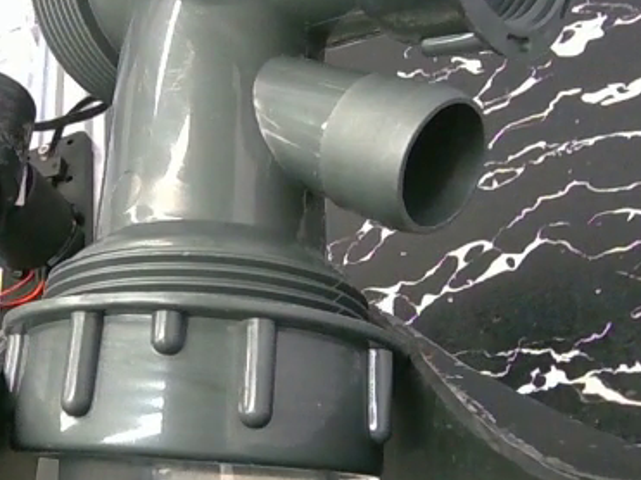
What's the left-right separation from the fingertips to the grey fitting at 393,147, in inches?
My estimate is 1.0 in to the right.
